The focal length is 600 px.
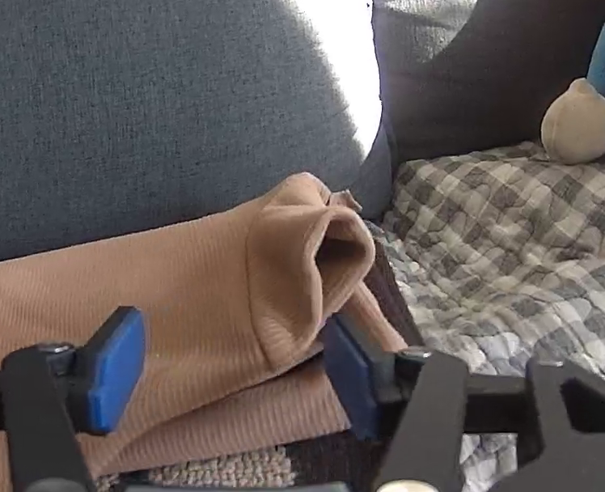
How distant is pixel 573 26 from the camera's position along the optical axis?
0.435 m

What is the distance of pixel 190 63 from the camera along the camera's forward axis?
0.366m

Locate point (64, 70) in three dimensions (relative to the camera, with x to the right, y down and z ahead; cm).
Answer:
(-15.0, -11.0, 34.8)

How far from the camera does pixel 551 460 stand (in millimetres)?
64

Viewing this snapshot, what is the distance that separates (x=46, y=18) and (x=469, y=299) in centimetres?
32.9

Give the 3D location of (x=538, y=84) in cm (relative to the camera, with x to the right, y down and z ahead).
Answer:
(19.6, -12.6, 45.3)

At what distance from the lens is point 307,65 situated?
39.2 cm

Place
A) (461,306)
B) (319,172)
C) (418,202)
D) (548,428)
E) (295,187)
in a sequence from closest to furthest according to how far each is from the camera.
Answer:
1. (548,428)
2. (295,187)
3. (461,306)
4. (319,172)
5. (418,202)

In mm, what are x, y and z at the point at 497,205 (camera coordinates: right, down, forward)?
(138, -26, 408)

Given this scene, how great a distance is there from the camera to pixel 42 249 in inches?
14.41

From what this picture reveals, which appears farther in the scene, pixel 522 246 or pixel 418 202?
pixel 418 202

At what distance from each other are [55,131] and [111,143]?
0.122ft

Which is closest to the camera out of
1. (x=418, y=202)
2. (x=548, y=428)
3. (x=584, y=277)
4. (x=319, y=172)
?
(x=548, y=428)

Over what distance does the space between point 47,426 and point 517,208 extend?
1.237ft

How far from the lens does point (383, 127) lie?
480mm

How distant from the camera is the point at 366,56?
17.03 inches

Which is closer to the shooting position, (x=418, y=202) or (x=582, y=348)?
(x=582, y=348)

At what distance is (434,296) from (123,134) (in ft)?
0.748

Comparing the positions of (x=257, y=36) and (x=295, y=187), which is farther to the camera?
(x=257, y=36)

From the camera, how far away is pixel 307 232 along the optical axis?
7.46 inches

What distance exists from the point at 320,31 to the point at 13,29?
209 mm

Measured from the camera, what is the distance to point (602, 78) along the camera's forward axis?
39.8 cm

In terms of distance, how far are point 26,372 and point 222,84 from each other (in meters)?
0.316
